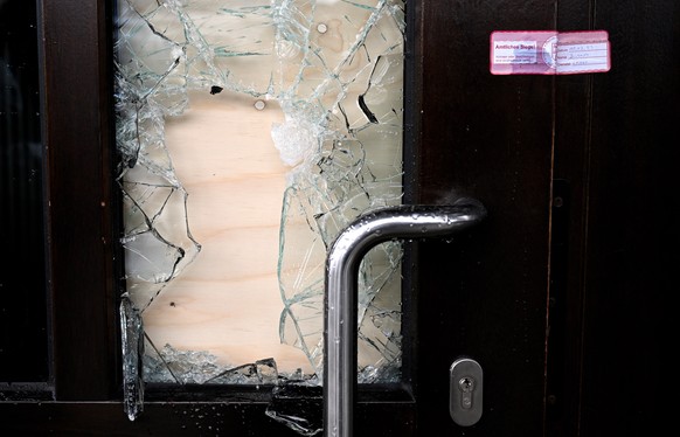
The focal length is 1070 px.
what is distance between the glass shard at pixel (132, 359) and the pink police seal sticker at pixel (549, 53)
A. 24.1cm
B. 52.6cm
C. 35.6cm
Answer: B. 52.6cm
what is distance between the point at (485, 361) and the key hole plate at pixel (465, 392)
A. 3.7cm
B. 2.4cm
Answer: A. 3.7cm
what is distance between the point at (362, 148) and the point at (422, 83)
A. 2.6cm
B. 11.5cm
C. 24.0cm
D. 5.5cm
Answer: B. 11.5cm
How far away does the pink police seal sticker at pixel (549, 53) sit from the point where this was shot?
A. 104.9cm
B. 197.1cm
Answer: A. 104.9cm
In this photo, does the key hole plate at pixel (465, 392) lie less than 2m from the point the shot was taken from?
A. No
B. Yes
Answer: B. Yes
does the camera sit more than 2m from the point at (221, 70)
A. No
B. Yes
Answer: A. No
